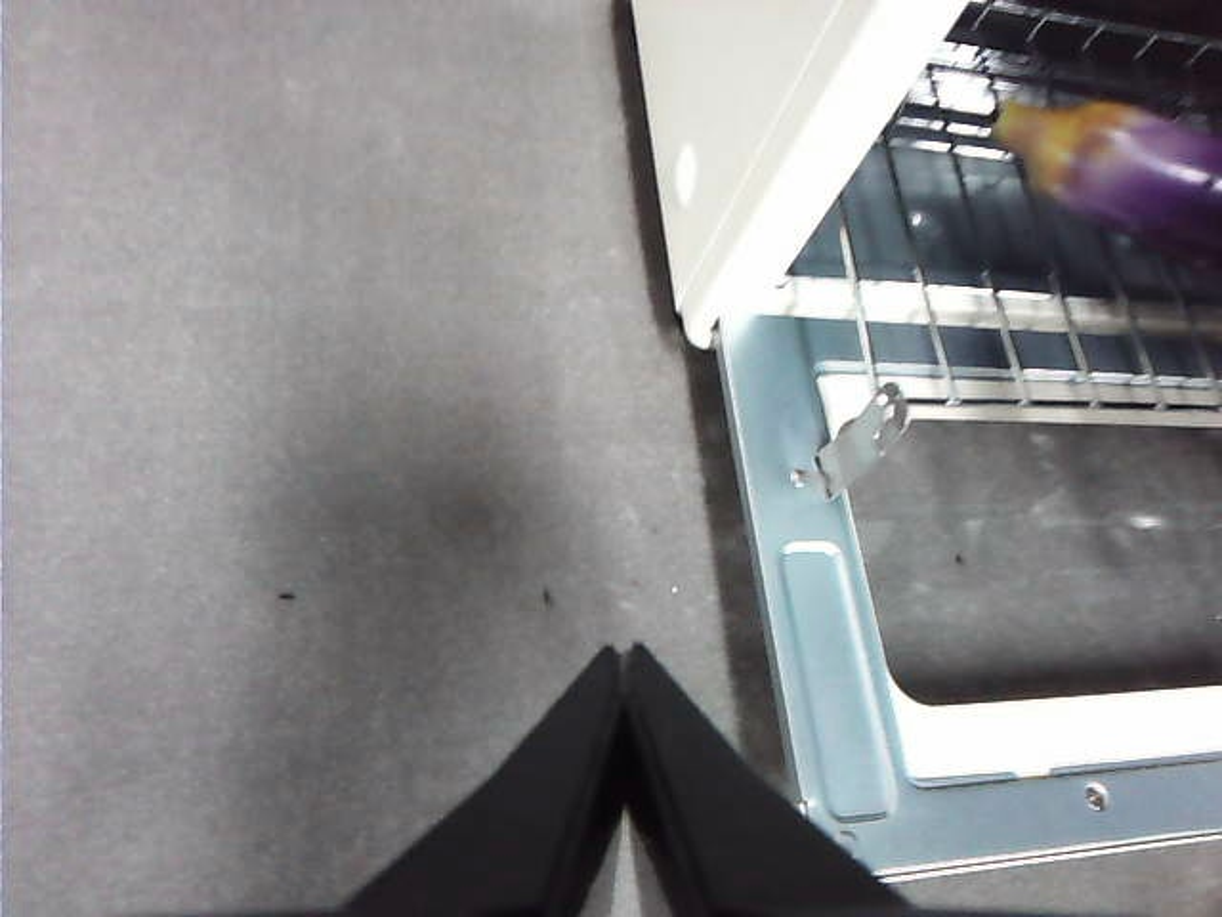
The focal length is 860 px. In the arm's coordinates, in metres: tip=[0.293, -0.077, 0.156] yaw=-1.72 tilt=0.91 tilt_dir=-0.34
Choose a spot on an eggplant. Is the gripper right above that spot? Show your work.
Eggplant: pixel (1127, 167)
Where the gripper would land: (516, 816)
Offset right in the image ≈ 0.188 m
Offset up in the image ≈ 0.201 m
Image right, in the arm's axes = (cos(yaw), sin(yaw)) = (cos(-1.72), sin(-1.72)) = (-0.149, -0.989)
Image up, in the arm's axes = (-sin(yaw), cos(yaw)) = (0.989, -0.149)
Move = offset right * image right + offset up * image up = 0.188 * (-0.149, -0.989) + 0.201 * (0.989, -0.149) = (0.171, -0.216) m
Goal = tip + move = (0.293, -0.077) + (0.171, -0.216) = (0.464, -0.293) m
Length of the move = sqrt(0.171^2 + (-0.216)^2) = 0.275 m
Lined up (within 0.02 m)? 0.275 >= 0.02, so no
